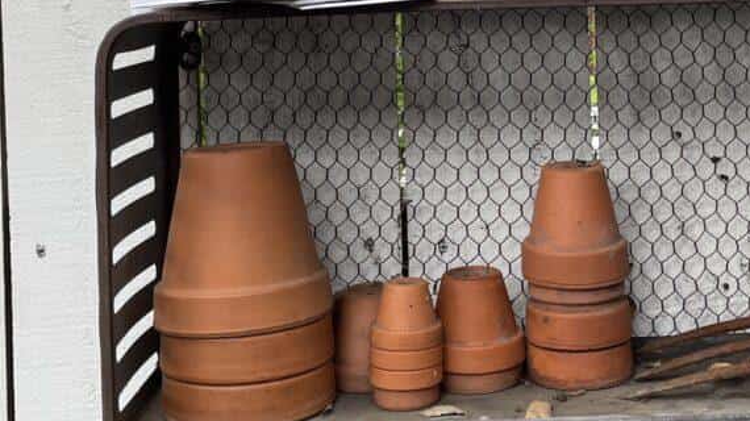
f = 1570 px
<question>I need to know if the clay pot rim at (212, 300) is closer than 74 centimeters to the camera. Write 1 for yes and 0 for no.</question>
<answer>0</answer>
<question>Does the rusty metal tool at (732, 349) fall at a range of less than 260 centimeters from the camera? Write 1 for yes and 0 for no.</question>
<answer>1</answer>
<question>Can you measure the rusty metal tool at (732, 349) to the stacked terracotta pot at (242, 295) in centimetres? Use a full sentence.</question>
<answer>The stacked terracotta pot at (242, 295) lies at a distance from the rusty metal tool at (732, 349) of about 32.7 centimeters.</answer>
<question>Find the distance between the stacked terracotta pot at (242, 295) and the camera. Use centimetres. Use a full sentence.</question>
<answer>The z-distance from the camera to the stacked terracotta pot at (242, 295) is 99.0 centimeters.</answer>
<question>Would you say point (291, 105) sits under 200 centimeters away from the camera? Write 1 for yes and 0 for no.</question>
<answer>1</answer>
